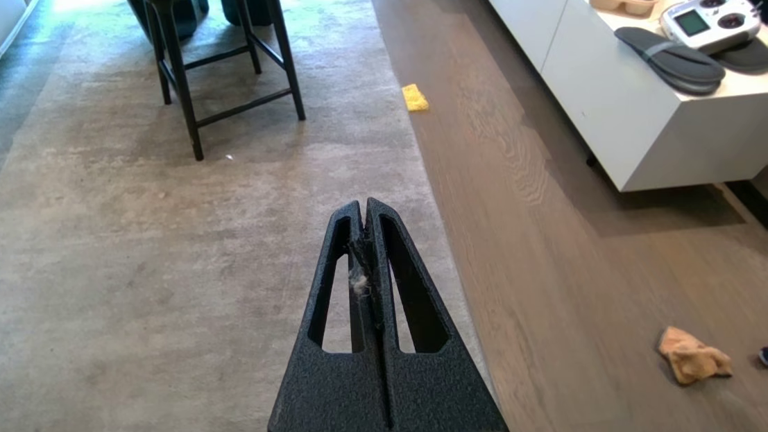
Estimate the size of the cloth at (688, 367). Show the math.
True size ≈ 10.9 cm
Opposite edges: (680, 384), (703, 342)
Size in the image = √((703 - 680)² + (384 - 342)²) = 48 px
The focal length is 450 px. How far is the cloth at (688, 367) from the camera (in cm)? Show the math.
Distance from the camera = focal length · true size / size in the image = 450 · 10.9 / 48 = 102.2 cm
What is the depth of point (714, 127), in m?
1.061
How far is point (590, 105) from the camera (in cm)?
130.4
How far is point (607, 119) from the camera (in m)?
1.239
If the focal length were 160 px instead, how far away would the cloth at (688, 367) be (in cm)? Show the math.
Distance from the camera = focal length · true size / size in the image = 160 · 10.9 / 48 = 36.3 cm
